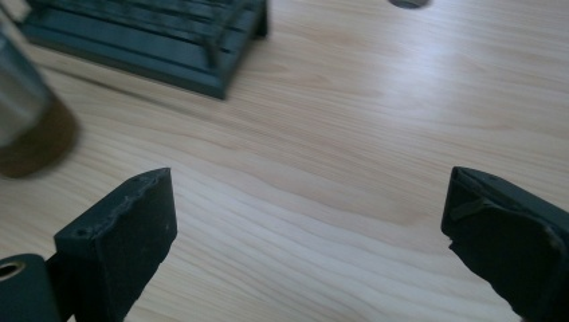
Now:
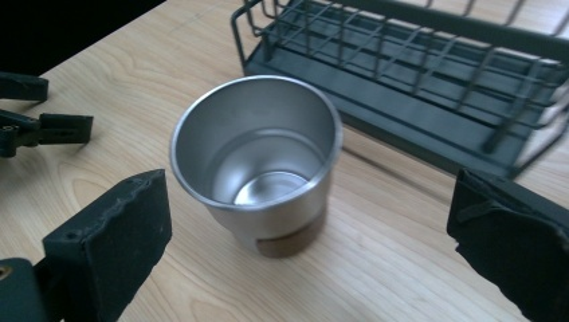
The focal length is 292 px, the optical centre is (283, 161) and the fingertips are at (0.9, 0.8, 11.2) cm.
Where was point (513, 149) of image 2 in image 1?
[227, 62]
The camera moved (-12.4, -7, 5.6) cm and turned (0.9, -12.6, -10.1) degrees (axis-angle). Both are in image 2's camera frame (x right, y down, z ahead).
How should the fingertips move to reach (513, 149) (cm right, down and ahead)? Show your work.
Match in image 1: (227, 62)
Lens distortion: small
Corrected for the turn = (227, 62) rotated by (-0.9, 12.6, 10.1) degrees = (309, 66)
Shift in x = 309 - 513 = -204 px
Pixels from centre = 309 - 283 = 26 px
Depth = (focal length * move right - pixels from centre * move ahead) / shift = (292 * (-12.4) - 26 * 5.6) / (-204) = (-3620.8 - 145.6) / (-204) = -3766.4 / (-204) = 18.5 cm
Right of the camera = (x - centre x) * depth / focal length = (513 - 283) * 18.5 / 292 = 14.6 cm
Down from the camera = (y - centre y) * depth / focal length = (149 - 161) * 18.5 / 292 = -0.8 cm
From the fingertips = (right, down, depth) - fingertips = (14.6, -0.8, 18.5) - (0.9, 0.8, 11.2) = (13.7, -1.6, 7.3) cm
Between the fingers? no
